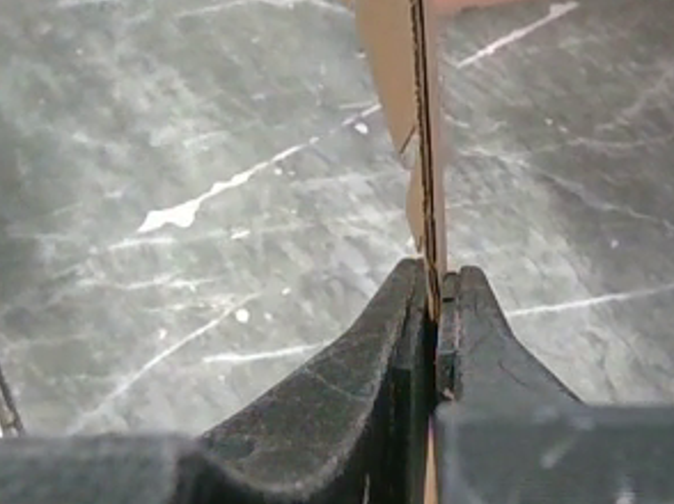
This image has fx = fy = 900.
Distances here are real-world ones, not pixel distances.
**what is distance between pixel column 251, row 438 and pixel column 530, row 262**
~47 centimetres.

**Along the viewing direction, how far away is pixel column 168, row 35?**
~64 centimetres.

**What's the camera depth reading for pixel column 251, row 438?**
~9 centimetres.

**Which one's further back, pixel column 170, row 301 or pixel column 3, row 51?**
Pixel column 3, row 51.

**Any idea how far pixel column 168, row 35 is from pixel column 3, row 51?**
~11 centimetres.

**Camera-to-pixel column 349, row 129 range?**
~59 centimetres.

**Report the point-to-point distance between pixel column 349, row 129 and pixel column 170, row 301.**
~15 centimetres.

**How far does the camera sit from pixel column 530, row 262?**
~53 centimetres.

